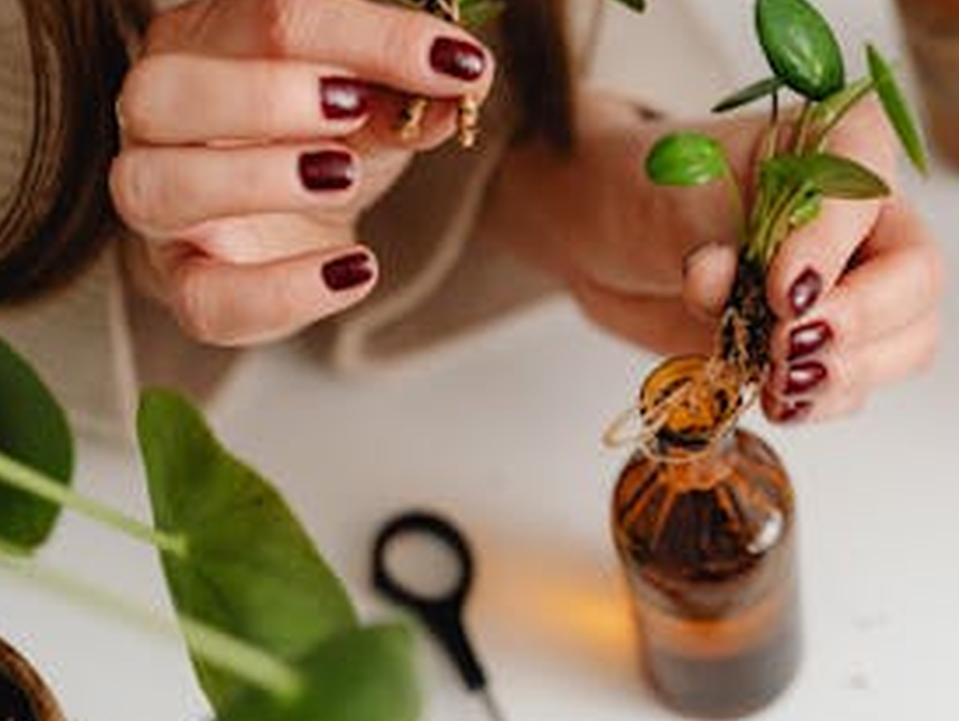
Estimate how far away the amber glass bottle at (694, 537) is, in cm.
64.8
